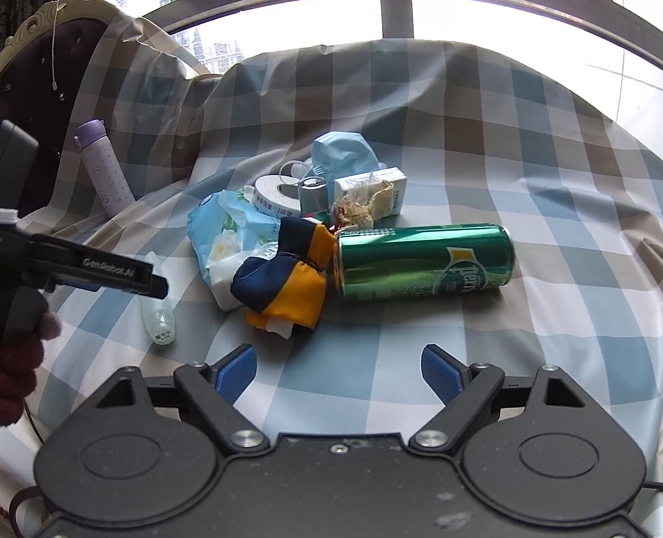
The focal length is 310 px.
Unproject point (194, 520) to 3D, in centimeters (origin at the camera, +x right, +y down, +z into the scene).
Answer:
(-2.2, 3.9, 3.4)

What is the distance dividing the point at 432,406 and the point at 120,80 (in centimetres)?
70.3

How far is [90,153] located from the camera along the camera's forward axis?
405 millimetres

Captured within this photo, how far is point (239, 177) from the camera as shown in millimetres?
447

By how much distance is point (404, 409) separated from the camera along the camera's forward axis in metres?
0.178

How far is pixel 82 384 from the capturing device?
0.672ft

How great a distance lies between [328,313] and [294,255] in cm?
5.5

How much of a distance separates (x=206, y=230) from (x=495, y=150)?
0.408m

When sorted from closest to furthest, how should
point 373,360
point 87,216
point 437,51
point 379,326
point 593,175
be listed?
point 373,360
point 379,326
point 593,175
point 437,51
point 87,216

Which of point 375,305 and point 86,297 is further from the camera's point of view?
point 86,297

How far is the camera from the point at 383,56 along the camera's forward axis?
427 millimetres

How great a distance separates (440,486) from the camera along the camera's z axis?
42 millimetres

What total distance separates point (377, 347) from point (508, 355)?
96mm

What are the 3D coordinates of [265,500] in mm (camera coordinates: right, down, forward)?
(-11, 37, 40)

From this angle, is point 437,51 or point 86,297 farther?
point 437,51

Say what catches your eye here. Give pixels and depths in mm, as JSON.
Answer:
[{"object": "smooth green can", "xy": [426, 262], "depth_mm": 220}]

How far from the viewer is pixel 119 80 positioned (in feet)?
1.394

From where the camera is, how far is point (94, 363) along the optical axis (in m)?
0.222
